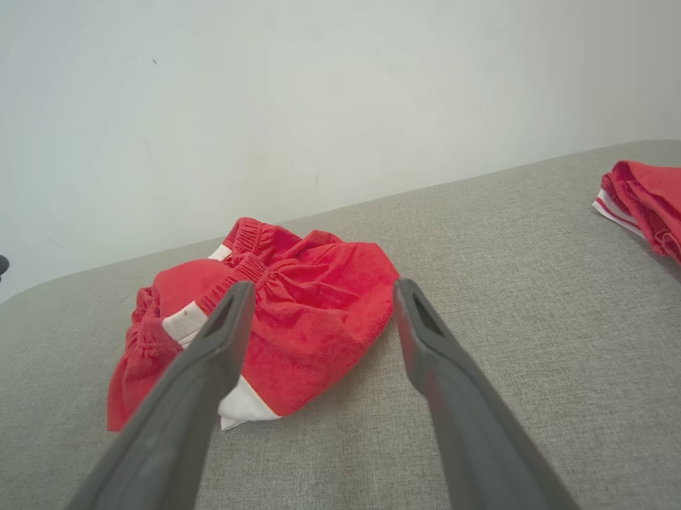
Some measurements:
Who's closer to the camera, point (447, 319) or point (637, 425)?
Point (637, 425).
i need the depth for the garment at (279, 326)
19.7 cm.
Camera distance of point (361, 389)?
20.1 cm.
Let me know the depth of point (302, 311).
20.1 cm.
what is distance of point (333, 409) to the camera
19.5 cm.
